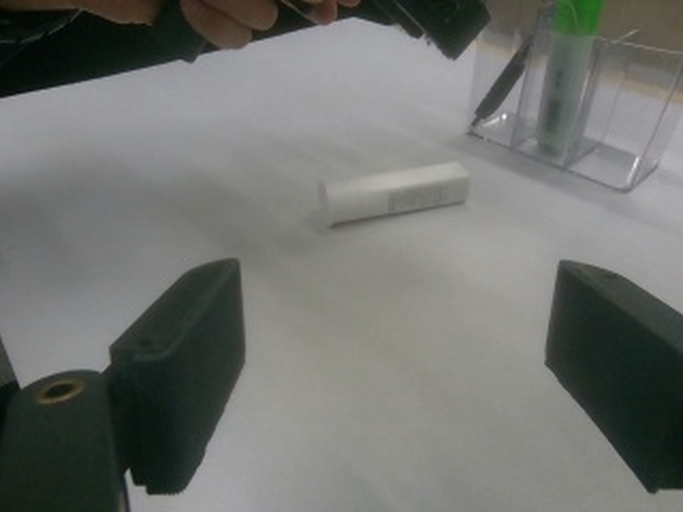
As seen in the photo, which lies farther from the camera: the surface at (50, 197) or the surface at (353, 284)?
the surface at (50, 197)
Relative to the camera, is the surface at (649, 263) farther off than the surface at (477, 350)? Return a boolean.
true
What distance is the surface at (464, 180) from the camera at?
roughly 0.275 m
Do you think the surface at (20, 278) or the surface at (389, 393) is closer to the camera?
the surface at (389, 393)
How long would a straight line from the surface at (649, 263) to the surface at (20, 278) be?
roughly 0.329 m
